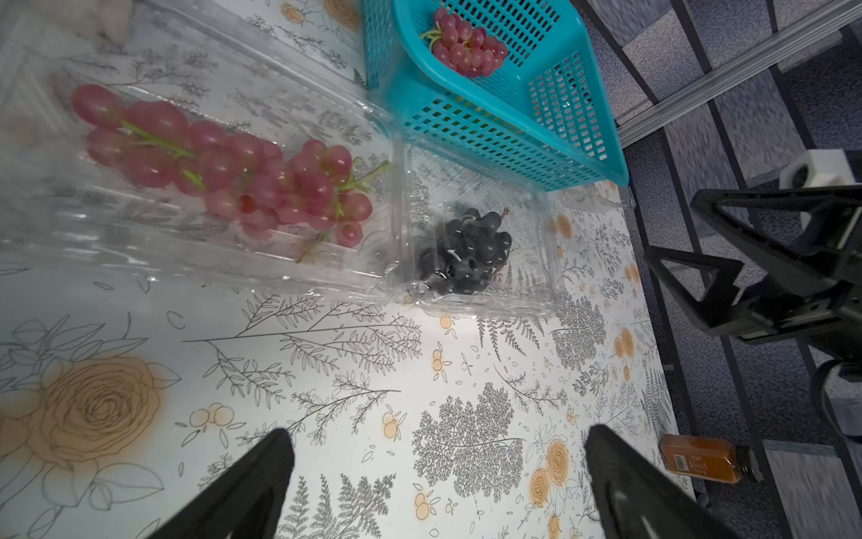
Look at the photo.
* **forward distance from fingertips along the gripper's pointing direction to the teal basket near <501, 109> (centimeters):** 19
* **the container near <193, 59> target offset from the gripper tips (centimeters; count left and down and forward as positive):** +16, -11, +18
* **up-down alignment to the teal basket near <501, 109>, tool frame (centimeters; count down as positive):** -8
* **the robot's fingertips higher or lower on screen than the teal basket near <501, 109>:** lower
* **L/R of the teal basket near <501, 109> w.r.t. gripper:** right
